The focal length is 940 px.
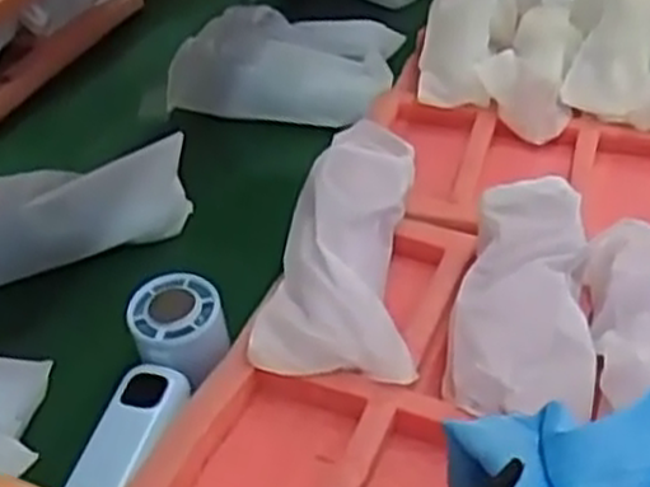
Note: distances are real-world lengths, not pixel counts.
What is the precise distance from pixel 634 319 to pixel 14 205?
0.39 m

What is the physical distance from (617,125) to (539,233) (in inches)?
9.12

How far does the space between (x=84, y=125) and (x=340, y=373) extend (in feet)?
1.91

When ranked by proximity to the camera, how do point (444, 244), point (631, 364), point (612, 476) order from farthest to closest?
point (444, 244) → point (631, 364) → point (612, 476)

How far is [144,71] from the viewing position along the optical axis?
40.33 inches

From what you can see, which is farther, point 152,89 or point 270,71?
point 152,89

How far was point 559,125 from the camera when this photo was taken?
754 millimetres

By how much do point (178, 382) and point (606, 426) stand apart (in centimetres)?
25.1

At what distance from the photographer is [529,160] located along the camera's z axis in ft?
2.47

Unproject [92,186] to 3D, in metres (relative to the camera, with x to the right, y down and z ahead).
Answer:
(-0.159, -0.039, 0.643)

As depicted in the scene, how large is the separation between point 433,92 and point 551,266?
0.26 meters

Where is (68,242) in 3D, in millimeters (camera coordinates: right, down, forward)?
(-174, -1, 638)

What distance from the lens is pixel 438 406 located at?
1.669 ft

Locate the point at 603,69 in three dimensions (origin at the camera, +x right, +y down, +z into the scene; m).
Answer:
(0.235, -0.147, 0.801)

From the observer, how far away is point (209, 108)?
81.4 centimetres

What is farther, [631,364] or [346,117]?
[346,117]

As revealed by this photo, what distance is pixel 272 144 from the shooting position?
0.83 meters

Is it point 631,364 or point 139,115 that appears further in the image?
point 139,115

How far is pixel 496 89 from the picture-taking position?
2.455 ft

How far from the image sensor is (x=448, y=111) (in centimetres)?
76.6

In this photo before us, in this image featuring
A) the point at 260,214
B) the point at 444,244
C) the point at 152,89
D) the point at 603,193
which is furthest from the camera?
the point at 152,89

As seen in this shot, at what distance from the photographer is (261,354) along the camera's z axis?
0.53m

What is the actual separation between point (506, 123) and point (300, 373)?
1.085 ft
